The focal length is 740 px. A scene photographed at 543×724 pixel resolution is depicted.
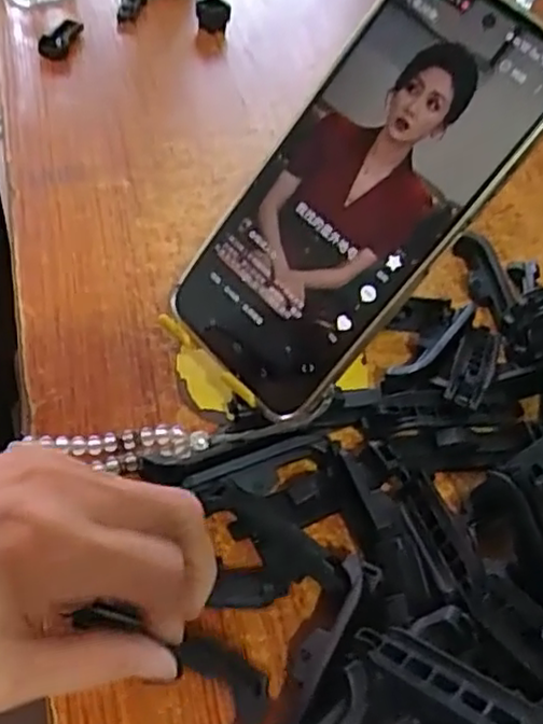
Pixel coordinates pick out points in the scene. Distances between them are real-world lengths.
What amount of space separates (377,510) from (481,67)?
170mm

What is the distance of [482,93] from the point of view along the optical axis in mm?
267

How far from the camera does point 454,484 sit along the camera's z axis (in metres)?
0.330

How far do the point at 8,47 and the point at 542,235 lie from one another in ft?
1.255

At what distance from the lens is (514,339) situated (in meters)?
0.371

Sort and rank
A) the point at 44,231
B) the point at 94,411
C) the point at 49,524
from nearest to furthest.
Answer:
the point at 49,524, the point at 94,411, the point at 44,231

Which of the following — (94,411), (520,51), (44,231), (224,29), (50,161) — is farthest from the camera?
(224,29)

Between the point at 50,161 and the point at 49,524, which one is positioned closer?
the point at 49,524

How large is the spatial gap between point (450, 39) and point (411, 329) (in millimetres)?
151

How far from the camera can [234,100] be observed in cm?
52.2

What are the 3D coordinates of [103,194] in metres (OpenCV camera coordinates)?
(-0.098, -0.098, 0.436)

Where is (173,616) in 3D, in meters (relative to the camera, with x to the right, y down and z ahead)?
(-0.030, 0.078, 0.221)

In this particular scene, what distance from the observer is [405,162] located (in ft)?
0.909

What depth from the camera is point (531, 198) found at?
0.488 meters

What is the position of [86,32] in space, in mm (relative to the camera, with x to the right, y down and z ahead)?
(-134, -237, 543)

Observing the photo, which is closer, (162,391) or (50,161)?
(162,391)

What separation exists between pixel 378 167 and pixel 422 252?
0.037 m

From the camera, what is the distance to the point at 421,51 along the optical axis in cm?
27.6

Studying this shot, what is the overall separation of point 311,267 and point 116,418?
11.0 cm

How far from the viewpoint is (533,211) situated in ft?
1.565

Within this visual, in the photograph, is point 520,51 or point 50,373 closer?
point 520,51

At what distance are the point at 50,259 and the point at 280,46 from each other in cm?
27.2

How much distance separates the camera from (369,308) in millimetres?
282
